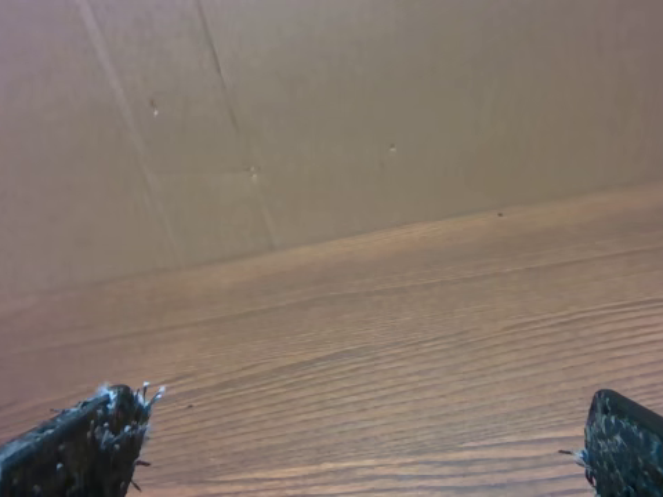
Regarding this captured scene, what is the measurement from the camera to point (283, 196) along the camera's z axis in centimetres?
63.3

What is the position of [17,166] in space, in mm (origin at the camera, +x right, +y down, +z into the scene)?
(-429, -113, 649)

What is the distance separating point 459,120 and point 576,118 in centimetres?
15.2

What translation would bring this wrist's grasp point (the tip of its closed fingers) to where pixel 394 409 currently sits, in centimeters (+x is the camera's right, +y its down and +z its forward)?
(4.0, 8.7, 24.1)

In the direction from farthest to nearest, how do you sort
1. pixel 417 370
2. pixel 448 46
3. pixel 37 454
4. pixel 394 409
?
1. pixel 448 46
2. pixel 417 370
3. pixel 394 409
4. pixel 37 454

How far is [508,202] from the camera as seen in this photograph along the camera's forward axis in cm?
60.5

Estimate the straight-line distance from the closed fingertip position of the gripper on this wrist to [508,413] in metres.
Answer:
0.26

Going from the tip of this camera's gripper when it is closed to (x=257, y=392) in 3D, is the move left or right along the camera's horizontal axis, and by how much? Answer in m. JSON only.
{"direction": "left", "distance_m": 0.071}

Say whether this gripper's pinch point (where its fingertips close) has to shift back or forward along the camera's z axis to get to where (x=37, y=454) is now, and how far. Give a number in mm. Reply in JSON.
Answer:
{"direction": "back", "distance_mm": 26}

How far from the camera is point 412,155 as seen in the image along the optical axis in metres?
0.59

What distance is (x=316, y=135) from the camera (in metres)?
0.59

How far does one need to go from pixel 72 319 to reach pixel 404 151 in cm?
49.1

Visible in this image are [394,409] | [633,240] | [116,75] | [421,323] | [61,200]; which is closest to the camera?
[394,409]

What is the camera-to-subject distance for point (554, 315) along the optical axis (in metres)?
0.38

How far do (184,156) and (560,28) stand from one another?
50.3 centimetres

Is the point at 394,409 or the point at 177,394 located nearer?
the point at 394,409

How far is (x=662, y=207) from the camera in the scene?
50.2cm

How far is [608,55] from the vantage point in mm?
515

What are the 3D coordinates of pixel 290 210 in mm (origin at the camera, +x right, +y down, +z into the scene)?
(-55, -54, 640)

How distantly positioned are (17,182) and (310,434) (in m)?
0.58

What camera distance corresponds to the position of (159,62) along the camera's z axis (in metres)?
0.57

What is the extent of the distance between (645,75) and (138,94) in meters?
0.64

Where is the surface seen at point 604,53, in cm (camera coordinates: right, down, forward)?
(33.3, -23.9, 51.4)

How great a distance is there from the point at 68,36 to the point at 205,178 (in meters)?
0.23

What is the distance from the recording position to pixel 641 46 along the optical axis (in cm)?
50.6

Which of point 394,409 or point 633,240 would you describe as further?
point 633,240

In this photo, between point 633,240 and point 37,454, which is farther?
point 633,240
